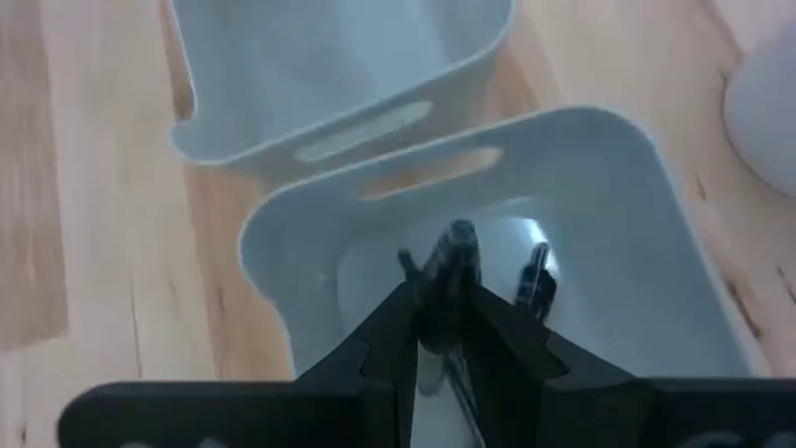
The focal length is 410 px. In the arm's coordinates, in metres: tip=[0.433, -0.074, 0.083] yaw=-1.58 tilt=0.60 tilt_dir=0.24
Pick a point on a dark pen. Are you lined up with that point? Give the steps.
Dark pen: at (450, 269)
Spot straight below the gripper: (437, 295)
Offset right in the image: about 0.005 m
Offset up in the image: about 0.004 m
Image right, in the arm's axes = (cos(yaw), sin(yaw)) = (cos(-1.58), sin(-1.58)) = (-0.009, -1.000)
Image up, in the arm's axes = (-sin(yaw), cos(yaw)) = (1.000, -0.009)
Move = offset right * image right + offset up * image up = 0.005 * (-0.009, -1.000) + 0.004 * (1.000, -0.009) = (0.004, -0.005) m
Goal = tip + move = (0.433, -0.074) + (0.004, -0.005) = (0.437, -0.079) m
Length of the move = sqrt(0.004^2 + (-0.005)^2) = 0.006 m
Lined up (within 0.02 m)? 0.006 < 0.02, so yes
